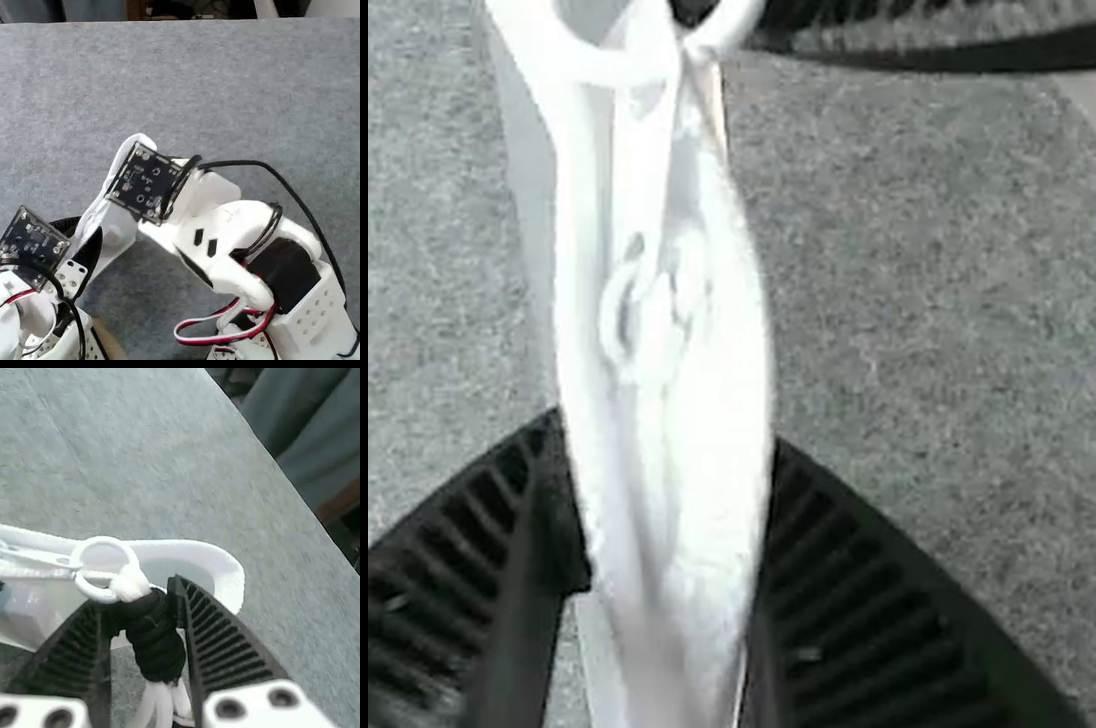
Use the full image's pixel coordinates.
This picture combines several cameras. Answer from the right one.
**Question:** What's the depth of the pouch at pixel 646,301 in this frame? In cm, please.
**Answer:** around 11.9 cm

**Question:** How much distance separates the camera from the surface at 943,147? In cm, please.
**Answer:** around 36.7 cm

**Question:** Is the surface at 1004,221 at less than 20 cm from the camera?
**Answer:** no

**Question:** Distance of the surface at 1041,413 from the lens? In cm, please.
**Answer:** around 32.8 cm

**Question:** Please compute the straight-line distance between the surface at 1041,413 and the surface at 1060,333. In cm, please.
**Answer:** around 2.5 cm

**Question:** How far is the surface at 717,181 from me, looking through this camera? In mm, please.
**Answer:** around 119 mm

